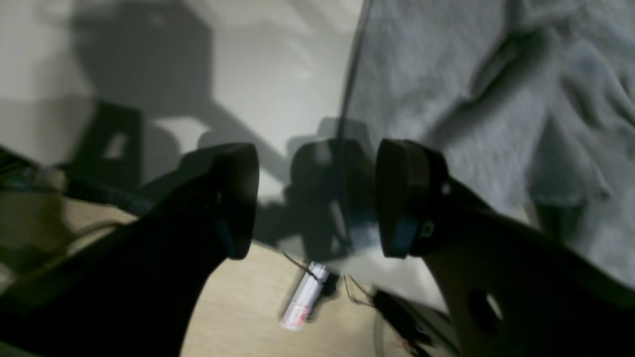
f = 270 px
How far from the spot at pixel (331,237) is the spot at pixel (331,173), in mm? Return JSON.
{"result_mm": 35}

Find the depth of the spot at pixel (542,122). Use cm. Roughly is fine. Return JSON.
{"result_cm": 17}

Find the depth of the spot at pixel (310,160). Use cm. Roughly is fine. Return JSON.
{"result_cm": 13}

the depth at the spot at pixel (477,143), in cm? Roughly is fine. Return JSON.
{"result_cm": 16}

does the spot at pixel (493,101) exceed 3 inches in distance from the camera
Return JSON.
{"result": true}

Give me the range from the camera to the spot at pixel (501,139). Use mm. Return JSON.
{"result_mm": 165}

